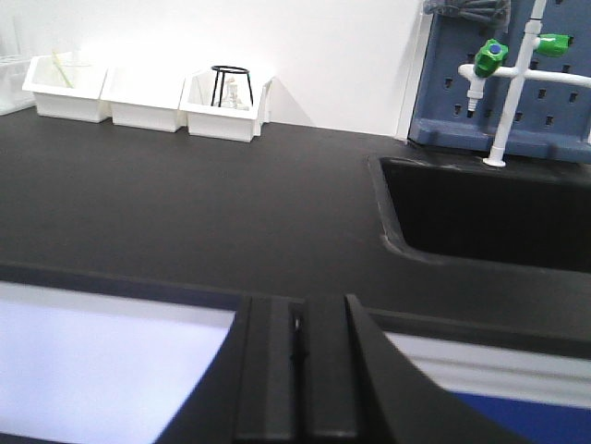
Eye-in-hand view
<question>ok so the spot at pixel (150,81) and the spot at pixel (320,242), which one is further away from the camera in this shot</question>
<answer>the spot at pixel (150,81)</answer>
<question>Compute the depth difference, the spot at pixel (368,33) minus the spot at pixel (575,375).</question>
<answer>approximately 22.4 in</answer>
<question>Length of the straight line joining the spot at pixel (368,33) and the spot at pixel (522,300)?</question>
<answer>approximately 29.3 in</answer>
<question>Find the distance between the spot at pixel (257,332) and the camera.</question>
<answer>approximately 4.0 in</answer>
<question>From the camera's point of view, is the spot at pixel (334,129) or the spot at pixel (522,300) farther away?</question>
<answer>the spot at pixel (334,129)</answer>
<question>Compute the norm of the vector from the spot at pixel (334,129) to the spot at pixel (320,242).</question>
<answer>approximately 24.6 in</answer>
